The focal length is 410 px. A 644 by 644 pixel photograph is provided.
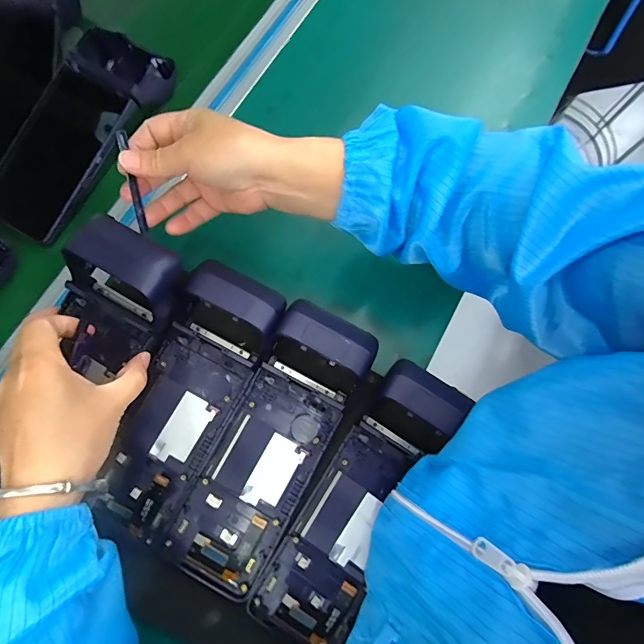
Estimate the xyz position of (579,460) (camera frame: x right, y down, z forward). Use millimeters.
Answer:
(139, 75, 220)

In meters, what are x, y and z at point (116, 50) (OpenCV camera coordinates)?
(-0.214, -0.282, 0.425)

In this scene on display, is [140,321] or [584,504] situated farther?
[140,321]

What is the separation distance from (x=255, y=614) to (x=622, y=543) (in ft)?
0.843

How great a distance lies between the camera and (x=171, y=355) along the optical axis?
347 millimetres

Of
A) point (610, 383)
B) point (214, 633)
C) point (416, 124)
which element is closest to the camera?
point (610, 383)

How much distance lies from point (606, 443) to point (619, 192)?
157 millimetres

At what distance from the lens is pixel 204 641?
1.016 ft

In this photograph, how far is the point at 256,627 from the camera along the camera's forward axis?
31.1cm

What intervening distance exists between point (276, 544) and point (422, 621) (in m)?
0.129

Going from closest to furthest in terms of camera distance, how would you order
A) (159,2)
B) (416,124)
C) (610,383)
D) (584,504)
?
(584,504)
(610,383)
(416,124)
(159,2)

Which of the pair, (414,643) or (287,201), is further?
(287,201)

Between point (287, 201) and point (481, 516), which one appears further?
point (287, 201)

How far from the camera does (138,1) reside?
0.498m

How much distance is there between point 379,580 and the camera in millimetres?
268

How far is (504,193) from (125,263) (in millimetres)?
265

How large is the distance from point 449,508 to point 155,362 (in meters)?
0.250

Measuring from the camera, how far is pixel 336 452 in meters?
0.335

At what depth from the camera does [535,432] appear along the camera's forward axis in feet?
0.810

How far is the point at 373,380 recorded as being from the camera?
0.360 meters

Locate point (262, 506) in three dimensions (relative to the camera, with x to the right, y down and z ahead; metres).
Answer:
(-0.047, 0.147, 0.325)

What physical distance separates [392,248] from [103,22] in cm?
46.3

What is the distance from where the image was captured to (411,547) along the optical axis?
24.9 cm
